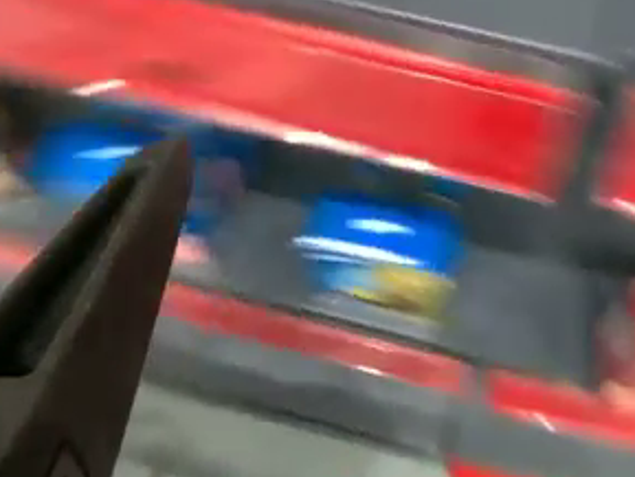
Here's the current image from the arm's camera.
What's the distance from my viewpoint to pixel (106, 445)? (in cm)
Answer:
10cm
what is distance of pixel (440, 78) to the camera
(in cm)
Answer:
20cm
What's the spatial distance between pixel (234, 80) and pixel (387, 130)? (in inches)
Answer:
2in
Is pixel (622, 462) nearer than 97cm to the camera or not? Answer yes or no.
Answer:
Yes
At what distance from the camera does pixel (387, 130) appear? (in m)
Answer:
0.23m
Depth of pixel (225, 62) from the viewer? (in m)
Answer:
0.23m
